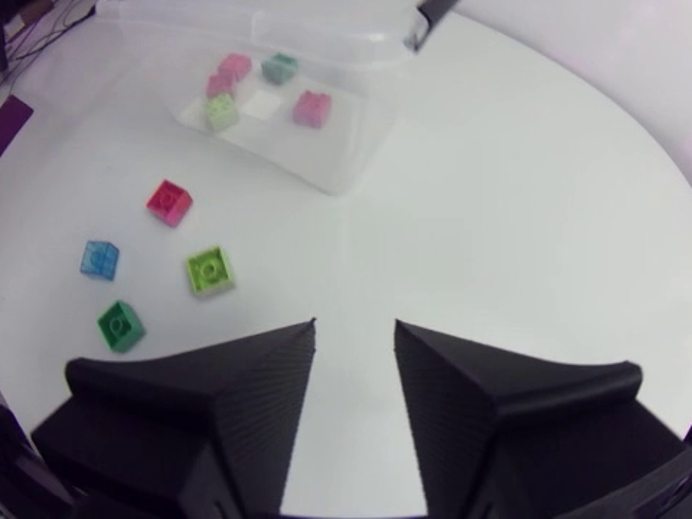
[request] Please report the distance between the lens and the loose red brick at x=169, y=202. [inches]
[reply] The loose red brick at x=169, y=202 sits 10.4 inches from the camera.
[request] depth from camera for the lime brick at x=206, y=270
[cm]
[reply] The depth of the lime brick at x=206, y=270 is 24.8 centimetres.
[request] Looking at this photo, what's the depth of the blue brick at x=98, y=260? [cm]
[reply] Measured from the camera, the blue brick at x=98, y=260 is 24.1 centimetres away.
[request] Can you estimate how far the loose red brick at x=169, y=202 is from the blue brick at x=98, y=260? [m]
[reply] The 3D distance between the blue brick at x=98, y=260 and the loose red brick at x=169, y=202 comes to 0.090 metres.
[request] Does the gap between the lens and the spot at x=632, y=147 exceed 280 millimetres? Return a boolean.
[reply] true
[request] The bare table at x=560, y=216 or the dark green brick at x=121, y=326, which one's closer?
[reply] In the comparison between the dark green brick at x=121, y=326 and the bare table at x=560, y=216, the closer to the camera is the dark green brick.
